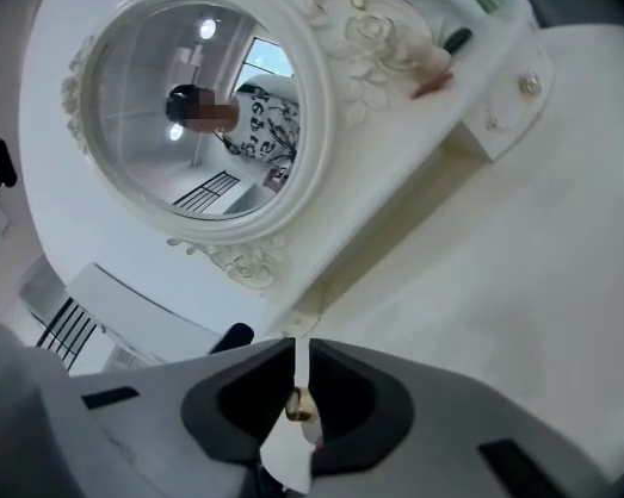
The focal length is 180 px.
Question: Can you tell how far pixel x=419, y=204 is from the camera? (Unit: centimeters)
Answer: 24.3 centimeters

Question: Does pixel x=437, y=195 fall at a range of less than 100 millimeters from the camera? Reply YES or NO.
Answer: NO

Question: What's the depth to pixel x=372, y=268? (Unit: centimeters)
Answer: 28.1 centimeters

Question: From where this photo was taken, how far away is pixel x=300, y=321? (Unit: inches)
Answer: 14.2 inches

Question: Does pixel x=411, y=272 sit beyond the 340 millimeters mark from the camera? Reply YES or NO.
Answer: NO

